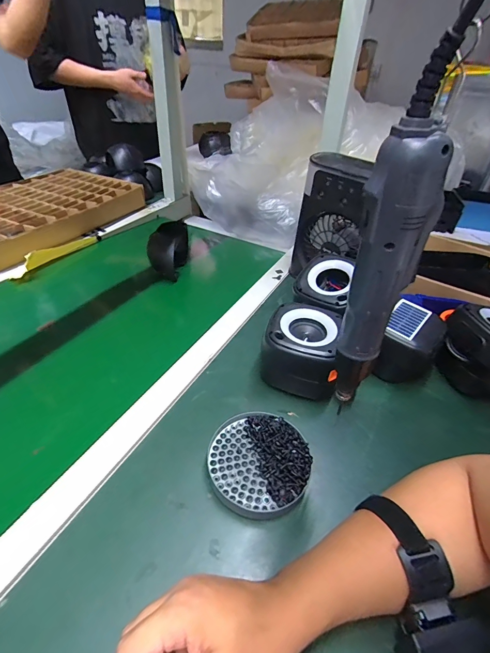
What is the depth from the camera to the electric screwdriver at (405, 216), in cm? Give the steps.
Edge pixels: (451, 30), (345, 402)
Physical size across the line of sight ≈ 24.9 cm
Size in the image = √((451 - 345)² + (402 - 30)²) = 387 px
Focal length ≈ 340 px
Depth = focal length × physical size / size in the image = 340 × 24.9 / 387 = 21.9 cm
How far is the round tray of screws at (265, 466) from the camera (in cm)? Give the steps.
Edge pixels: (258, 412), (258, 519)
Physical size across the line of sight ≈ 12.2 cm
Size in the image = 519 - 412 = 107 px
Depth = focal length × physical size / size in the image = 340 × 12.2 / 107 = 38.8 cm
